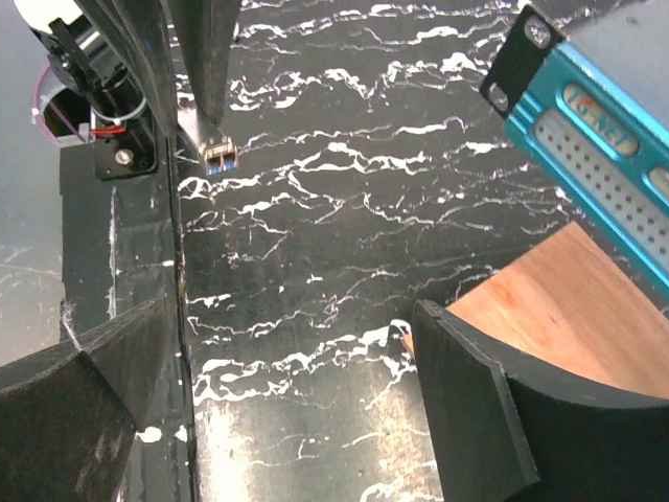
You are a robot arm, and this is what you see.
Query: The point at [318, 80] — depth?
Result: Looks like 21.9in.
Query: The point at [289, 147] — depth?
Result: Looks like 20.5in.
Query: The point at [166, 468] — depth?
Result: Looks like 15.5in.
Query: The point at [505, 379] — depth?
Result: Looks like 3.2in.
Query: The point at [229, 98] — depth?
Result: Looks like 21.5in.
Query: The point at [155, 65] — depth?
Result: Looks like 6.3in.
